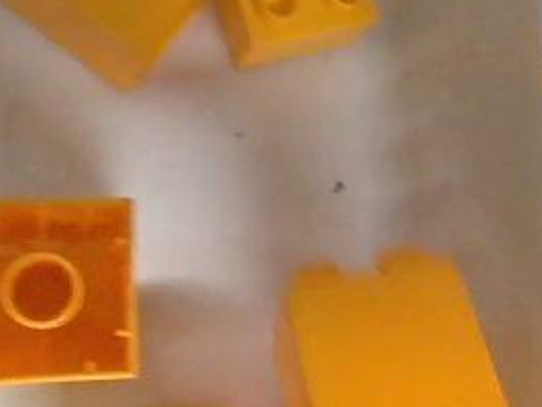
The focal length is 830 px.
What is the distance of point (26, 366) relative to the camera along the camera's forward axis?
14.2 centimetres

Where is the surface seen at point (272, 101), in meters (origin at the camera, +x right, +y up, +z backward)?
(0.000, 0.025, -0.203)

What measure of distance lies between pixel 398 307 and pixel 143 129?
8.1cm

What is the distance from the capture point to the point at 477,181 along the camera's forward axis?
173mm

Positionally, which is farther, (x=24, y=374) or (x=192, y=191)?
(x=192, y=191)

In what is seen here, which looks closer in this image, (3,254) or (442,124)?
(3,254)

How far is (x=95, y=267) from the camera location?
148mm

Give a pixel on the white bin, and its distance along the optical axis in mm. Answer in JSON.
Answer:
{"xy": [276, 177], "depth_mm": 201}

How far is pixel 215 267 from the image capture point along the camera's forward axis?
194 mm

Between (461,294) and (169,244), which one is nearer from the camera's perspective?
(461,294)

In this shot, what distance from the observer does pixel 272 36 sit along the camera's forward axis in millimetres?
185

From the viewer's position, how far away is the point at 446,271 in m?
0.148

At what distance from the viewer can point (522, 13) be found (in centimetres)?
16.0

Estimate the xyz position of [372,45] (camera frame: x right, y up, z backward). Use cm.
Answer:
(2.6, 4.0, -20.9)

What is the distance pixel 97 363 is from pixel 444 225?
83mm

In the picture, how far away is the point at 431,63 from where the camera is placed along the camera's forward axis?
19.2 centimetres

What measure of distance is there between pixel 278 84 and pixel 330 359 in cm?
8.6

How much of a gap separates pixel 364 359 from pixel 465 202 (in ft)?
0.175
